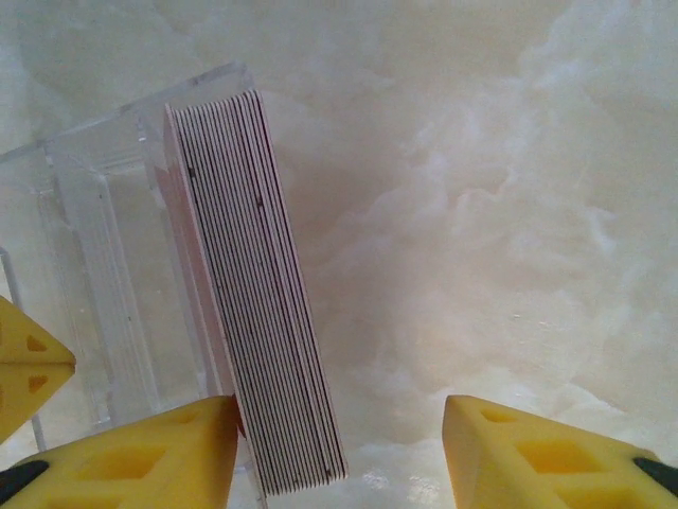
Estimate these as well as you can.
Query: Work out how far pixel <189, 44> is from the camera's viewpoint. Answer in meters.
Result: 0.164 m.
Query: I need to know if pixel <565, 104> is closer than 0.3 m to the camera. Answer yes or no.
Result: Yes.
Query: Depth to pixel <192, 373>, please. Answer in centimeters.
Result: 17.3 cm.
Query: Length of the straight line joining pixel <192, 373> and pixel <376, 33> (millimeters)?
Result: 154 mm.
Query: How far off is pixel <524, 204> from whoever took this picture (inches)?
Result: 6.1 in.
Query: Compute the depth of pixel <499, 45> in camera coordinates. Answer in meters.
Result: 0.151 m.
